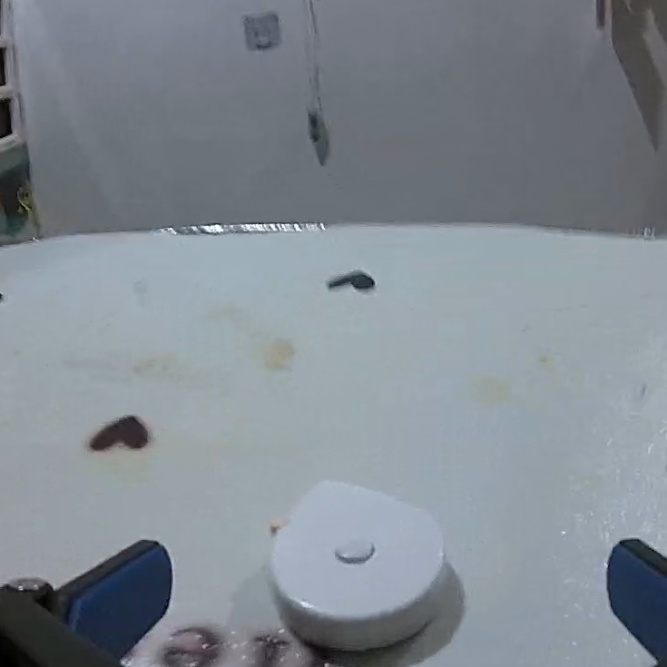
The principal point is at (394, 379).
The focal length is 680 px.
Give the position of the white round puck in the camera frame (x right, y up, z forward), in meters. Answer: (-0.011, -0.051, 0.182)
